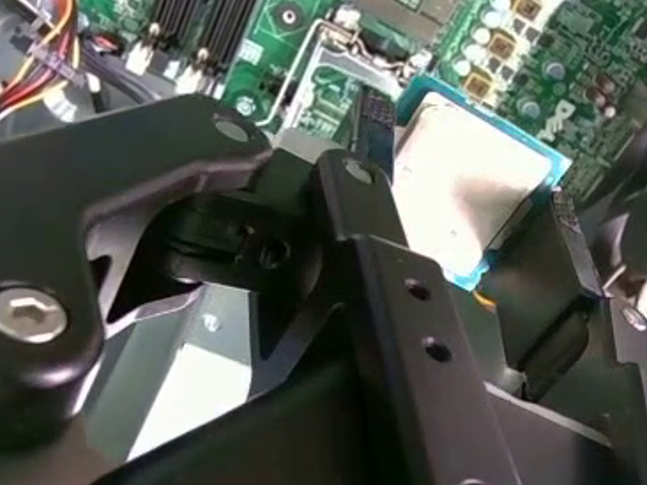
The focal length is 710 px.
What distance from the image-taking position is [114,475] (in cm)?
6.5

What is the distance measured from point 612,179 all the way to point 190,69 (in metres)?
0.174

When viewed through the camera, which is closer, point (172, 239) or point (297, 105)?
point (172, 239)

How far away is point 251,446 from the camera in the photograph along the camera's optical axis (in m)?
0.069

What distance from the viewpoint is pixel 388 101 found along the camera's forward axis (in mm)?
148

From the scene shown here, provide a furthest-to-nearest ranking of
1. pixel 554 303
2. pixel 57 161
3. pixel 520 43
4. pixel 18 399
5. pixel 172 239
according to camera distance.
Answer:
1. pixel 520 43
2. pixel 554 303
3. pixel 172 239
4. pixel 57 161
5. pixel 18 399

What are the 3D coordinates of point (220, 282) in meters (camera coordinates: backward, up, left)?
(-0.113, -0.006, 0.016)

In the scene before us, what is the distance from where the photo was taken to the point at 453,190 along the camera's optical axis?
6.02 inches

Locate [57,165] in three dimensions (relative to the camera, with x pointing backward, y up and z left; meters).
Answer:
(-0.089, 0.009, 0.032)

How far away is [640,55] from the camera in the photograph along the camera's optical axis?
0.945ft

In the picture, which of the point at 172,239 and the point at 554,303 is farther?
the point at 554,303

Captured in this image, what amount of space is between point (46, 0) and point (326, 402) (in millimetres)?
262

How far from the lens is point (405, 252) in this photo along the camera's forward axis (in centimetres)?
9.9

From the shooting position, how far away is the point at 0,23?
280 millimetres

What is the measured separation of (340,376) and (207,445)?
0.065 feet

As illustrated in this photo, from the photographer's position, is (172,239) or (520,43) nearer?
(172,239)

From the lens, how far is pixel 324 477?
6.9 centimetres

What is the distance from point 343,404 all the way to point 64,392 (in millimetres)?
29

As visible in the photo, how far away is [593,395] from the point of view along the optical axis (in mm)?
107

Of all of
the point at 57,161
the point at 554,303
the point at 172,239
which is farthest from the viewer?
the point at 554,303

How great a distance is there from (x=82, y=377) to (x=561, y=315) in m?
0.093

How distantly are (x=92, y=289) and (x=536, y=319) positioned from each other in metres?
0.091

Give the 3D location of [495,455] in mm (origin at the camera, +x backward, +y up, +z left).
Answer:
(-72, -23, -18)
